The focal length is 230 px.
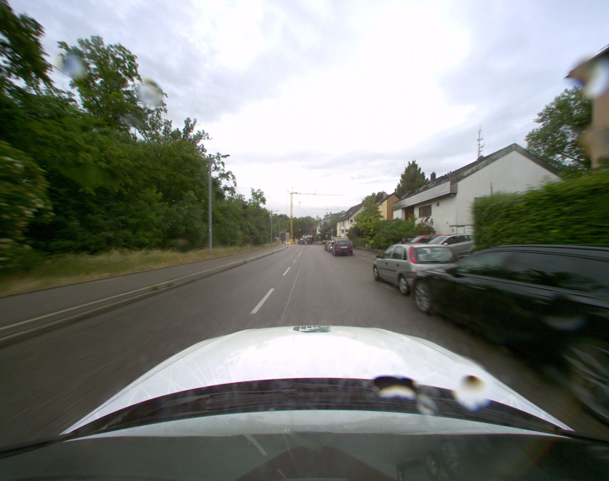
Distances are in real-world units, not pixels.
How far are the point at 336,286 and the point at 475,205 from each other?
7.18 meters

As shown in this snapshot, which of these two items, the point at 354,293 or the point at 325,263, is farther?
the point at 325,263

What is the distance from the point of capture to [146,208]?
15.8 metres

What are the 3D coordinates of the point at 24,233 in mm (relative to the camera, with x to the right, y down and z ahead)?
(-9664, -204, 7737)

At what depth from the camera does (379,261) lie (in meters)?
8.29

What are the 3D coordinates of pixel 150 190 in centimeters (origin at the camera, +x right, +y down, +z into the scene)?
(-1274, -388, 1840)

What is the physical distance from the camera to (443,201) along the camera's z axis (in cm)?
2202

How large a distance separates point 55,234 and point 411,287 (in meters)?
20.9

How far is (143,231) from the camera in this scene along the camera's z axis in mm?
15587

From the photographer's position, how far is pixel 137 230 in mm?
16317

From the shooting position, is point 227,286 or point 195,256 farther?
point 195,256

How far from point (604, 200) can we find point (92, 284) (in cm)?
1492

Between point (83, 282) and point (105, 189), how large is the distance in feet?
28.1

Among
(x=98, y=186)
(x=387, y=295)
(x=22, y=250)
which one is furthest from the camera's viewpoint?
(x=98, y=186)

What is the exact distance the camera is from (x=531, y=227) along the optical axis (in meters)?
7.33

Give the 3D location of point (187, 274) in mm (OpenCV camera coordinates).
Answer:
(-5467, 1567, 10261)

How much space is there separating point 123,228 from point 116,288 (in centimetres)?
1116

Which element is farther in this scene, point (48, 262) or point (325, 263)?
point (325, 263)

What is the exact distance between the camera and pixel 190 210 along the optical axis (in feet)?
63.4

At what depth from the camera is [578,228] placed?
20.0 ft

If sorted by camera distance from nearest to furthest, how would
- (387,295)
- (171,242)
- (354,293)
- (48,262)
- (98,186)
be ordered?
(387,295) → (354,293) → (48,262) → (98,186) → (171,242)

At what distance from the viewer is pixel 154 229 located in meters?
17.2

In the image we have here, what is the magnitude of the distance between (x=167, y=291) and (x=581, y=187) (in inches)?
483
